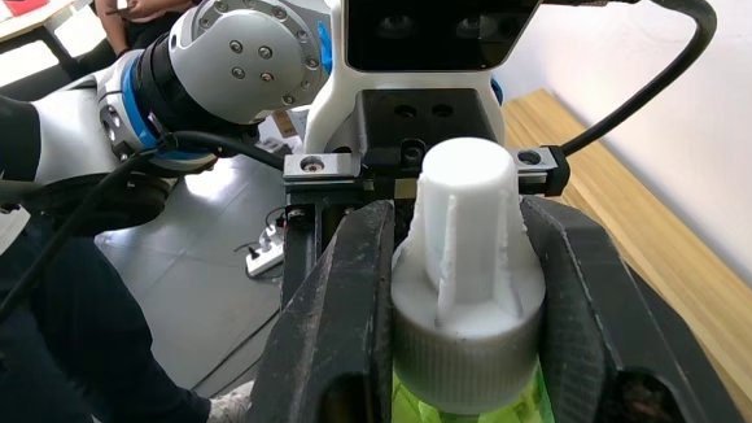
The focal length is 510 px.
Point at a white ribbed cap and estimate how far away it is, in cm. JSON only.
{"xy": [464, 240], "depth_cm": 7.3}
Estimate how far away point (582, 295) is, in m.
0.07
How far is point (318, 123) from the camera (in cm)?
15.8
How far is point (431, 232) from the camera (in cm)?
7.6
